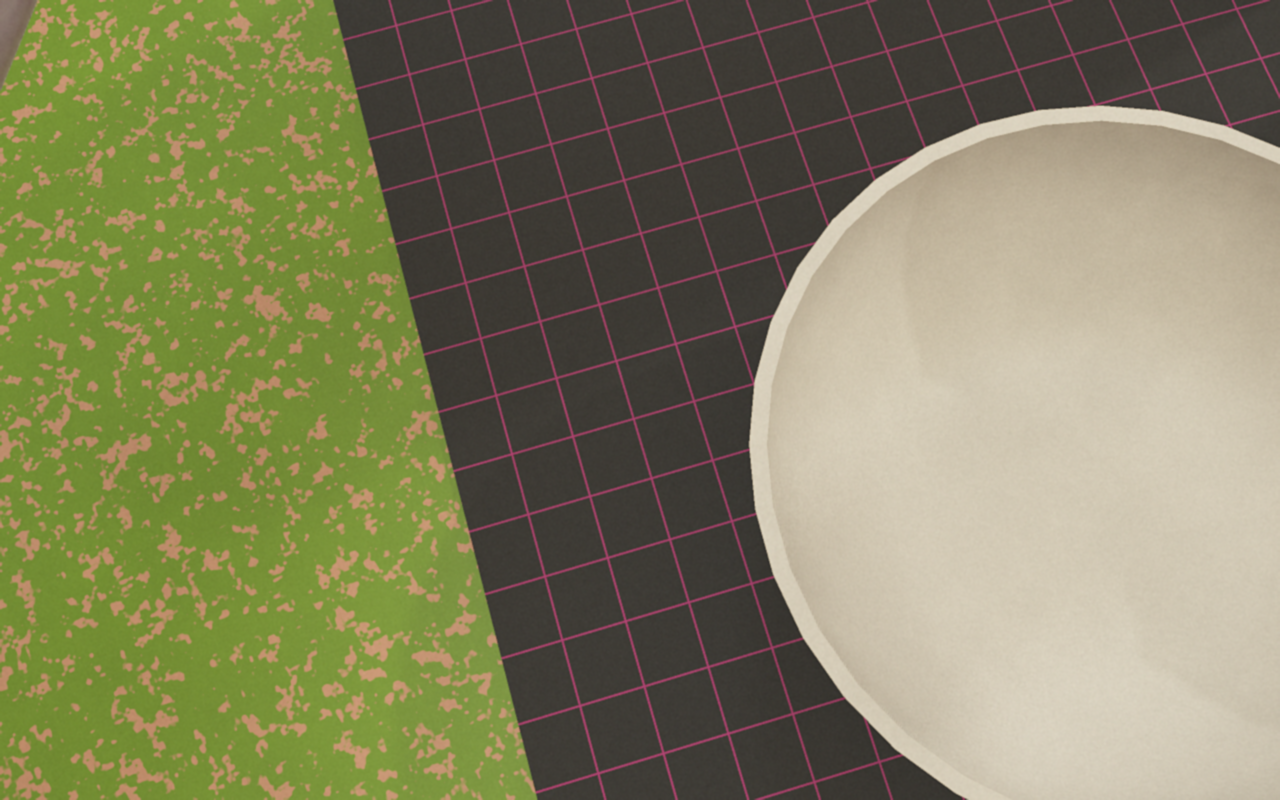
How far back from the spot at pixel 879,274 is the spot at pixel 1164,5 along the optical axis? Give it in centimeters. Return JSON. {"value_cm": 3.5}
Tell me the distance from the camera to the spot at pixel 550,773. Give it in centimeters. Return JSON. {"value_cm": 22.3}
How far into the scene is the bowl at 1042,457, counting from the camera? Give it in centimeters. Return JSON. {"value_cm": 23.2}
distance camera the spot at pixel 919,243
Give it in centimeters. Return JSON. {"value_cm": 22.8}
